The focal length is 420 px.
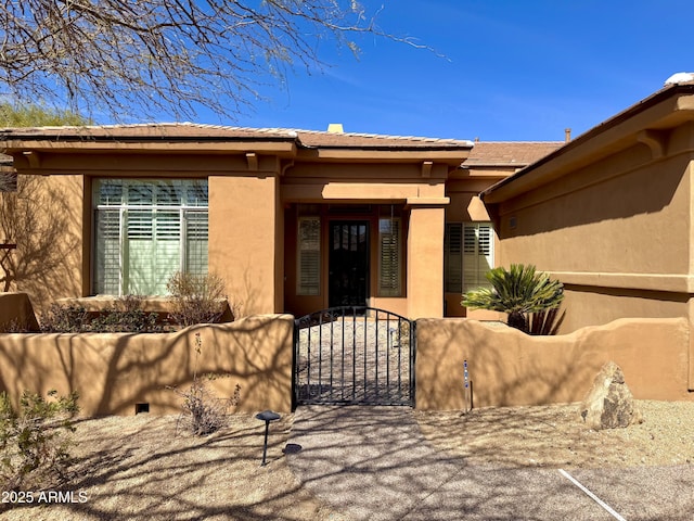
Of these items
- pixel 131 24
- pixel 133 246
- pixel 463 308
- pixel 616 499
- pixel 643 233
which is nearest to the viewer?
pixel 616 499

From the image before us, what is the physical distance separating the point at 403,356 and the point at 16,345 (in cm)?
580

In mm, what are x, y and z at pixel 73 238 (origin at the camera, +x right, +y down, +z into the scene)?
(-5529, -449, 8445)

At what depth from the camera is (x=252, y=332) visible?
5125mm

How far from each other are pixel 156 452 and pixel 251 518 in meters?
1.59

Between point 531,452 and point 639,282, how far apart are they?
136 inches

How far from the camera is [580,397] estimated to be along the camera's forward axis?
5324mm

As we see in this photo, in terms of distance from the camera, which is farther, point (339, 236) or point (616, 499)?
point (339, 236)

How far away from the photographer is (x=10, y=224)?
8.53 metres

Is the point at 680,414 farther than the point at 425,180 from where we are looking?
No

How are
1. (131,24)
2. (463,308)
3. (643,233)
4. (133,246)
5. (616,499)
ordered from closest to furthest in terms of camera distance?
(616,499), (131,24), (643,233), (133,246), (463,308)

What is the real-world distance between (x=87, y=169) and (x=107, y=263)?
195cm

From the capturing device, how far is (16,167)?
8.56 m

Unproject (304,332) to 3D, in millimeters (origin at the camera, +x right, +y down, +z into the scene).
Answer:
(-970, 1633, 9469)

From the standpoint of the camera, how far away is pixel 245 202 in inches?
338

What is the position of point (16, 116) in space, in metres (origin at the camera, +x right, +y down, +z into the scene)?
(-5.84, -2.54, 7.40)

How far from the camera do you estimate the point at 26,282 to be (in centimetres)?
846

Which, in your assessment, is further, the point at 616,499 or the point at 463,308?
the point at 463,308

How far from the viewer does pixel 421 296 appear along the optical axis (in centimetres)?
953

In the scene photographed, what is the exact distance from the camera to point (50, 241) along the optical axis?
8.45 m

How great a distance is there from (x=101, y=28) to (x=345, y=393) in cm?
523

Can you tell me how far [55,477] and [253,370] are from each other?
6.98 ft

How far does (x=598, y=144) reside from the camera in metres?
6.55
